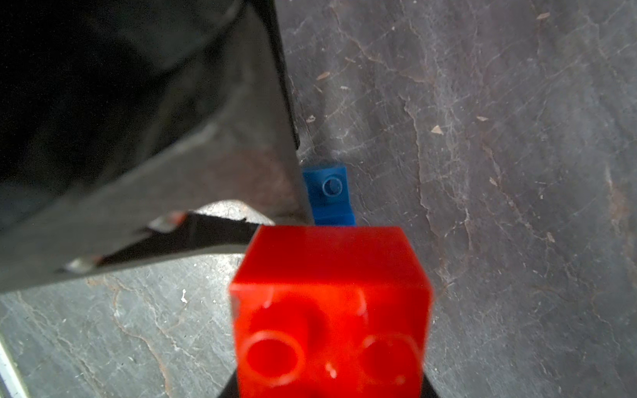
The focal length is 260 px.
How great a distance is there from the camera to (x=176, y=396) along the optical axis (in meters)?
0.174

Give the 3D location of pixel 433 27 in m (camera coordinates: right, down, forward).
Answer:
(0.058, -0.081, 0.124)

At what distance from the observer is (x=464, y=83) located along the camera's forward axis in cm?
12.9

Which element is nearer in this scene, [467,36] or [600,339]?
[467,36]

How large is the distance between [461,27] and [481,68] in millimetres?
21

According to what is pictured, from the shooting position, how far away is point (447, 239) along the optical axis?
148mm

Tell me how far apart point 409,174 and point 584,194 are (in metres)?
0.099

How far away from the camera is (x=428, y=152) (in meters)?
0.137

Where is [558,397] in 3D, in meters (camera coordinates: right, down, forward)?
(0.154, 0.118, 0.168)

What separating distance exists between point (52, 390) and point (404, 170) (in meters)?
0.251

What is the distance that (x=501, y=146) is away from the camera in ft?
0.445

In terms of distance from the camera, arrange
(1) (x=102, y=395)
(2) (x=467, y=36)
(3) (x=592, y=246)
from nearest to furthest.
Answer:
(2) (x=467, y=36) → (3) (x=592, y=246) → (1) (x=102, y=395)

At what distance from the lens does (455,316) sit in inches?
6.21

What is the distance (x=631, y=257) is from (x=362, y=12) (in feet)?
0.655

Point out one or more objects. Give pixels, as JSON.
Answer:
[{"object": "blue brick", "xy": [329, 191]}]

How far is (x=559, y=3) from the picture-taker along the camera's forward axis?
0.120 metres

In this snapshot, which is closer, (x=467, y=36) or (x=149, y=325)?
(x=467, y=36)

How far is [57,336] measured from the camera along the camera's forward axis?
0.167 metres
